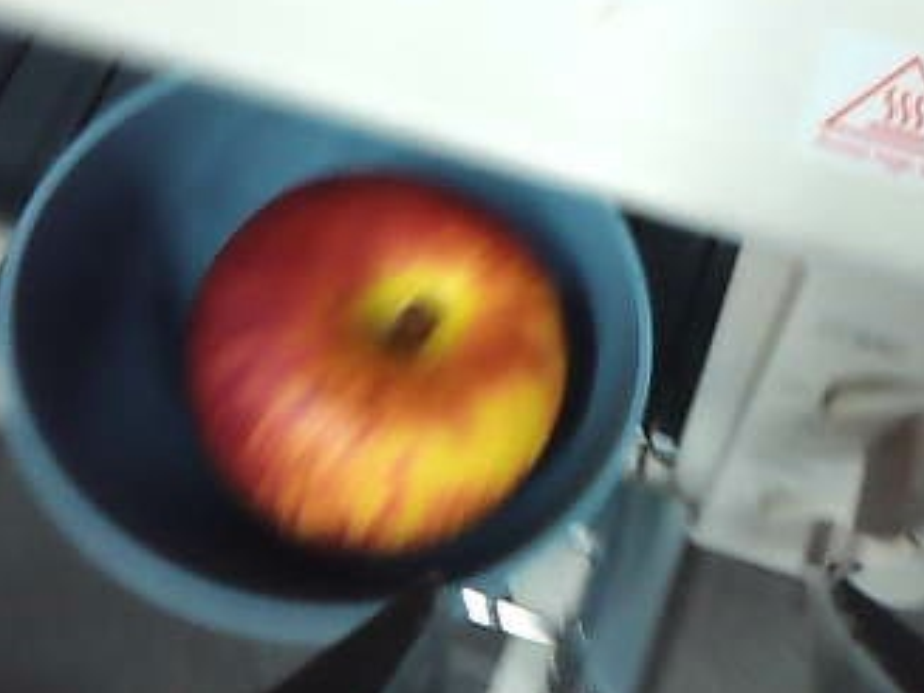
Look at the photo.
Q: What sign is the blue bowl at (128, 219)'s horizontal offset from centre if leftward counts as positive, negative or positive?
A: Positive.
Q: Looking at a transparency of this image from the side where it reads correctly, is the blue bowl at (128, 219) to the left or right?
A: Left.
